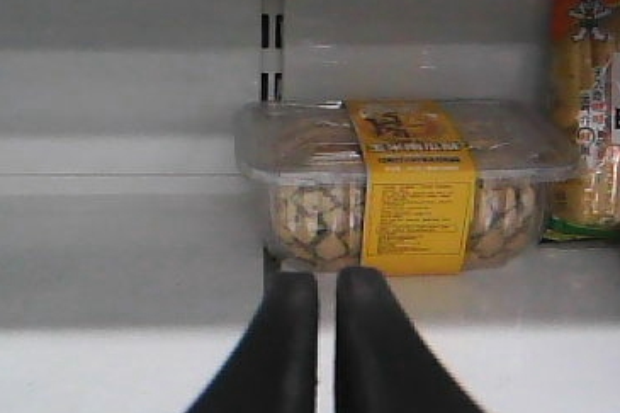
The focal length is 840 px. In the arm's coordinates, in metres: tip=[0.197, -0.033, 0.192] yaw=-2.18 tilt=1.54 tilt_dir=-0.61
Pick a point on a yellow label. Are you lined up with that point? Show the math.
Yellow label: pixel (400, 184)
Going straight down, the gripper lands at: (325, 332)
Offset right in the image ≈ 0.060 m
Offset up in the image ≈ 0.393 m
Image right, in the arm's axes = (cos(yaw), sin(yaw)) = (cos(-2.18), sin(-2.18)) = (-0.572, -0.820)
Image up, in the arm's axes = (-sin(yaw), cos(yaw)) = (0.820, -0.572)
Move = offset right · image right + offset up · image up = 0.060 · (-0.572, -0.820) + 0.393 · (0.820, -0.572) = (0.288, -0.274) m
New position = tip + move = (0.197, -0.033) + (0.288, -0.274) = (0.485, -0.307) m
Length of the move = √(0.288² + (-0.274)²) = 0.398 m
Lined up (within 0.02 m)? 0.398 ≥ 0.02, so no
